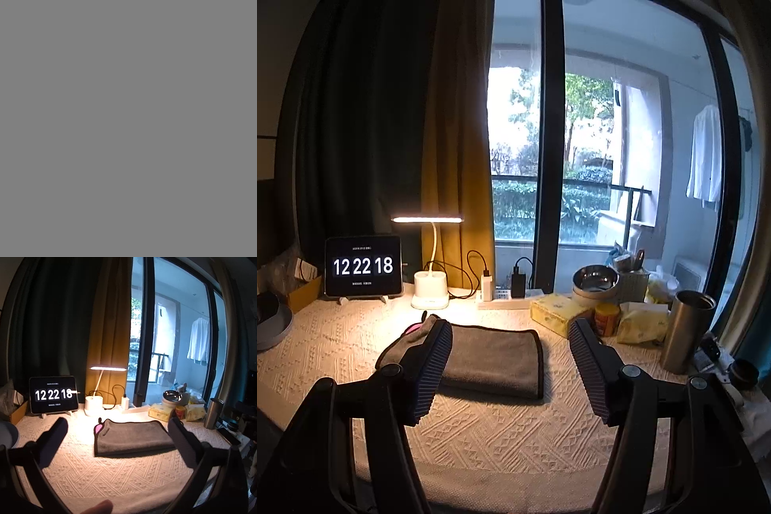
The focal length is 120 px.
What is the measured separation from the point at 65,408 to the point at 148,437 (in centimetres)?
40.7

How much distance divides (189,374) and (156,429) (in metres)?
2.225

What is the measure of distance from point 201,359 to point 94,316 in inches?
72.09

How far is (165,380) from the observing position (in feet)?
8.166

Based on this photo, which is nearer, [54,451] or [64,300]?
[54,451]

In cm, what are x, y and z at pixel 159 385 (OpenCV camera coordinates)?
(63.6, 0.2, 245.0)

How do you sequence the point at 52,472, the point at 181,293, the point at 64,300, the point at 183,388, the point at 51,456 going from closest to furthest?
the point at 51,456 → the point at 52,472 → the point at 64,300 → the point at 183,388 → the point at 181,293

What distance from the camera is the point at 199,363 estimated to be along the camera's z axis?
1883mm

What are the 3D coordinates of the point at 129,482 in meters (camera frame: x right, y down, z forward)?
(0.011, 0.253, 0.245)

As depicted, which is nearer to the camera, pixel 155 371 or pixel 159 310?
pixel 159 310

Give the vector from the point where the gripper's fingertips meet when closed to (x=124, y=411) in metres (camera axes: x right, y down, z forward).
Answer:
(-0.005, 0.105, 0.499)

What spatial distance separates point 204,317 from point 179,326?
2.003ft

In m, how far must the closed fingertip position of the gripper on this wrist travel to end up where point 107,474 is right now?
0.248

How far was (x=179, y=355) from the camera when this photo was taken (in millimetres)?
2330

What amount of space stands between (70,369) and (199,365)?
233.6 cm

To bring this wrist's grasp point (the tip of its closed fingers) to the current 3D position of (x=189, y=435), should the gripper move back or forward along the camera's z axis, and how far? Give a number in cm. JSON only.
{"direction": "back", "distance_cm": 4.9}

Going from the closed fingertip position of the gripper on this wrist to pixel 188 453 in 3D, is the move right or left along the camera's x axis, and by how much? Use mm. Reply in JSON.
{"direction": "right", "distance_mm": 59}

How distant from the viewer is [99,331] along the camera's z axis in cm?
53.4

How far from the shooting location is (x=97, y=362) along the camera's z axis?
1.923 feet

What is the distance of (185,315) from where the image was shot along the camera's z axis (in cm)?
198.5

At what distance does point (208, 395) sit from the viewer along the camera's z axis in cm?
113.5

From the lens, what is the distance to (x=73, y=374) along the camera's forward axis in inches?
23.10

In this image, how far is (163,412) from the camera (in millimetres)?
579

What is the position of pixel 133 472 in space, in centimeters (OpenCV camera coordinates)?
(2.0, 24.6, 27.9)

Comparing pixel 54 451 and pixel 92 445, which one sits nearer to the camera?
pixel 54 451

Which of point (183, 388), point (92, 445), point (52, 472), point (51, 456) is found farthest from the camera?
point (183, 388)

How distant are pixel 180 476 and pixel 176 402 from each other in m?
0.429
